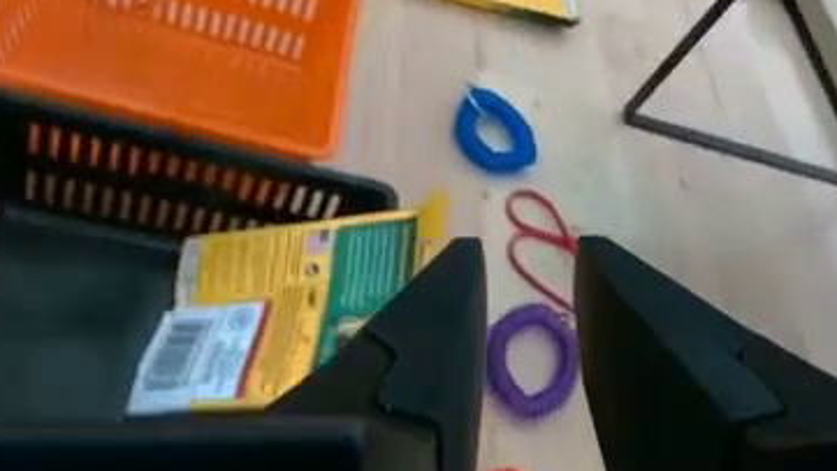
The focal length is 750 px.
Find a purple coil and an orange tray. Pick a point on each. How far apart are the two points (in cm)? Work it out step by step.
Purple coil: pixel (529, 316), depth ≈ 34.6 cm
Orange tray: pixel (112, 10), depth ≈ 36.6 cm
Gap across the image ≈ 24.9 cm
Depth gap = 36.6 − 34.6 = 2.0 cm
Straight-line distance = √(gap across the image² + depth gap²) = √(24.9² + 2.0²) = 25.0 cm
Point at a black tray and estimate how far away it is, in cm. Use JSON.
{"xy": [3, 305], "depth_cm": 26.4}
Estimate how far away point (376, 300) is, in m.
0.249
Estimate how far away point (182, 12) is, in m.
0.369
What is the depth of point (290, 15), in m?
0.371
